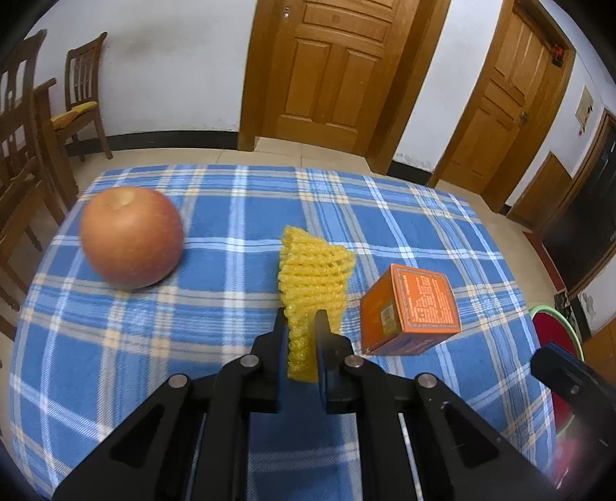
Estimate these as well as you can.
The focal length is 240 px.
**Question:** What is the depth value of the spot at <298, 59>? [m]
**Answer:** 1.08 meters.

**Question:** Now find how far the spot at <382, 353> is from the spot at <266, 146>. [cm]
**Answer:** 154 centimeters.

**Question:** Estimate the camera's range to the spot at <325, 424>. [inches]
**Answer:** 4 inches.

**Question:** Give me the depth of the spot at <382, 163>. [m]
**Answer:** 1.42 meters.

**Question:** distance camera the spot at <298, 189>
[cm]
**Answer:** 24 centimeters.

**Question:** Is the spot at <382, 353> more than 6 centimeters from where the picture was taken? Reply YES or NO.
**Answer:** YES.

